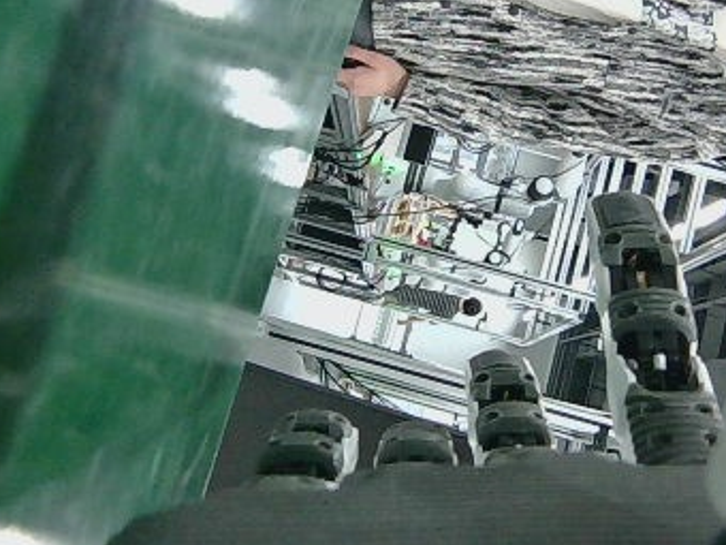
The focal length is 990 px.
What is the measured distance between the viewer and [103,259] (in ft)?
0.370

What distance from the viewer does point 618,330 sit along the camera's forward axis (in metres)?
0.194

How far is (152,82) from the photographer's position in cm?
11.0

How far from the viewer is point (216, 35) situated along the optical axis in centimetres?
13.2

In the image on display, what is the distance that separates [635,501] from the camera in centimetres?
8.6

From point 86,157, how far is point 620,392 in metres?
0.123

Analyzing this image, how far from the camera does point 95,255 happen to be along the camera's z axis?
4.28 inches

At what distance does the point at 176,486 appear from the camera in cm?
22.6

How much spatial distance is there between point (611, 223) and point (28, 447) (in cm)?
13.5

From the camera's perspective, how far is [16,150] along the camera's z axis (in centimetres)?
8.0

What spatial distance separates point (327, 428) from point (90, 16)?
137mm

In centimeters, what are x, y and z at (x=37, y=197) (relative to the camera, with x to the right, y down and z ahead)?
(-2.8, -0.7, 8.8)

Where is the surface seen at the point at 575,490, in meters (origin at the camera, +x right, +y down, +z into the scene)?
(0.019, 0.020, 0.090)

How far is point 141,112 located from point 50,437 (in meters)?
0.037

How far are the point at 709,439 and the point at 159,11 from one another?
0.114 m

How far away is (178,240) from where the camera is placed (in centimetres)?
14.7

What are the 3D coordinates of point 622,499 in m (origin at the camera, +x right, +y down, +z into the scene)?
(0.023, 0.020, 0.087)
